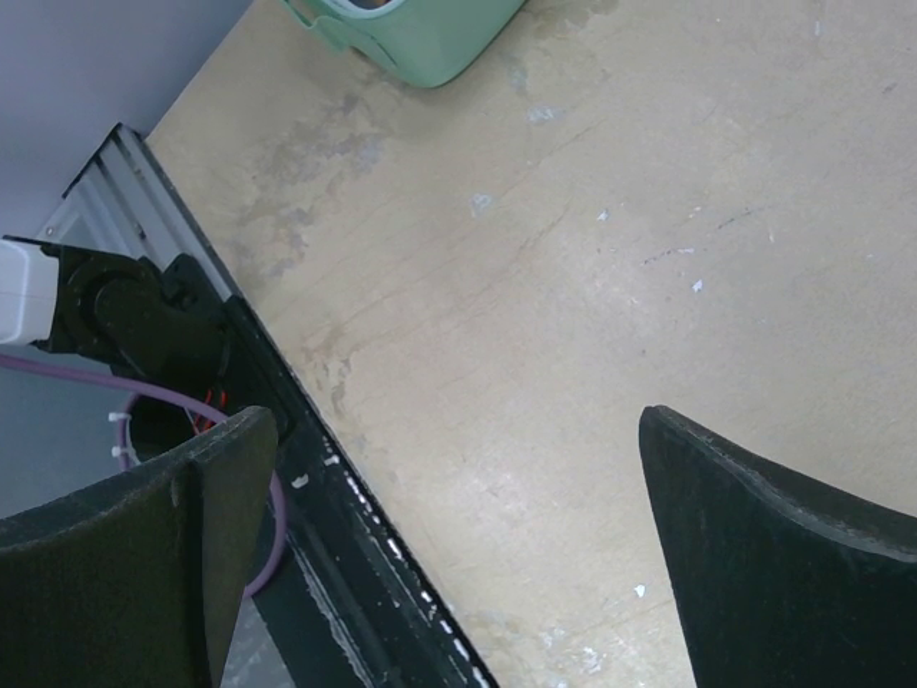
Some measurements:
Distance from the fingertips to the small green box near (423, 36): 34 cm.
